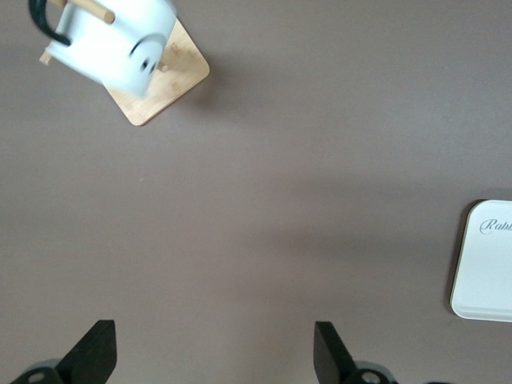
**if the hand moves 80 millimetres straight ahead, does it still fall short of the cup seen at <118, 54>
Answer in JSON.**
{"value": true}

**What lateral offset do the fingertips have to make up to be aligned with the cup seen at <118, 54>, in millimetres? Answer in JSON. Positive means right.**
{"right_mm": -85}

